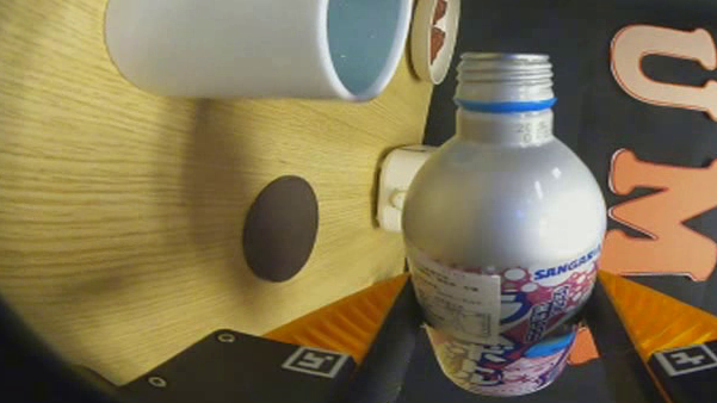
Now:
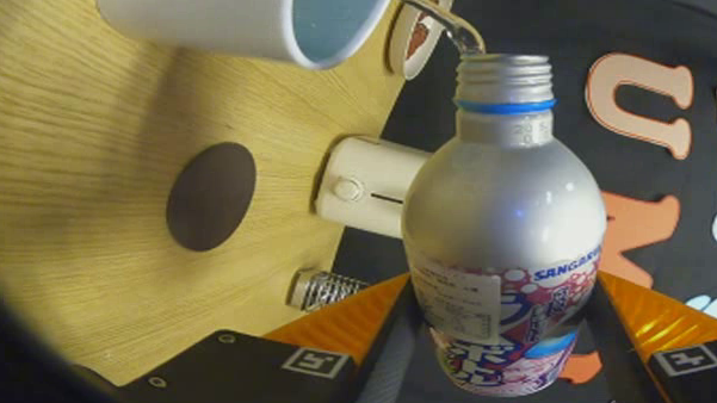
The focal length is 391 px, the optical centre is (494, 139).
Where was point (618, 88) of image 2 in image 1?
[643, 59]
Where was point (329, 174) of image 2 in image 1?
[384, 188]
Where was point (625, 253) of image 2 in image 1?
[686, 222]
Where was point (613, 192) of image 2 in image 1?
[661, 163]
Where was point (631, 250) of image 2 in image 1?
[691, 219]
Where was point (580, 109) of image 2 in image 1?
[610, 85]
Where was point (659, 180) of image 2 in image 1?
[703, 145]
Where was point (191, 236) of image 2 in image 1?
[269, 269]
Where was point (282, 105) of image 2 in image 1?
[325, 133]
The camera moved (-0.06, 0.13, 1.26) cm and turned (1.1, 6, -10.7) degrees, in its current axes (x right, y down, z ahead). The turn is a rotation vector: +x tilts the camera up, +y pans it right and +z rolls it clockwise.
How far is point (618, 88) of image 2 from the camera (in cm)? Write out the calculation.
In image 1: (643, 59)
Lens distortion: too large to triangulate
Depth by eye ≈ 89.2 cm
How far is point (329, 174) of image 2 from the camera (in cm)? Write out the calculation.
In image 1: (384, 188)
Lens distortion: too large to triangulate
Depth by eye ≈ 43.5 cm
